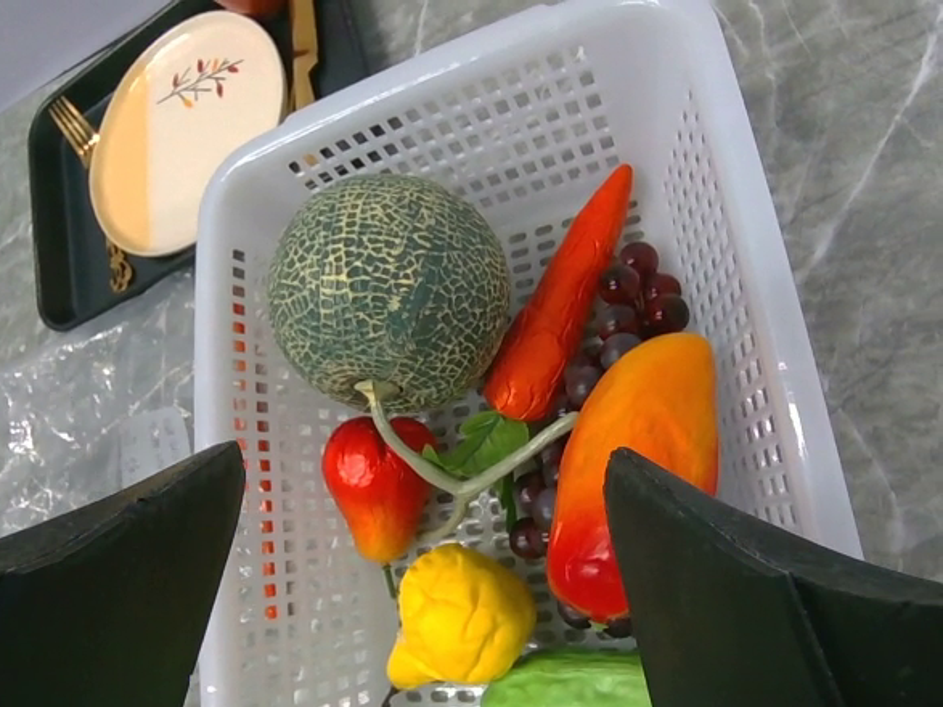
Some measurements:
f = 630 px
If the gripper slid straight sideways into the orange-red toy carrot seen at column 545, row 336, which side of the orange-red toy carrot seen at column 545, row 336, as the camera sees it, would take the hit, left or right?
left
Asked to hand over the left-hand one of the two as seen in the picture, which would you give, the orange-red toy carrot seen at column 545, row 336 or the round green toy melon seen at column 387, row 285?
the round green toy melon
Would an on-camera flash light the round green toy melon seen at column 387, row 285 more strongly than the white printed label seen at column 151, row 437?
yes
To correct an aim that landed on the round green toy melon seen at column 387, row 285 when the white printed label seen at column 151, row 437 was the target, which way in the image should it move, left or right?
left
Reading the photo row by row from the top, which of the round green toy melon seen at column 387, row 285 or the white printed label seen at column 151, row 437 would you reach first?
the round green toy melon
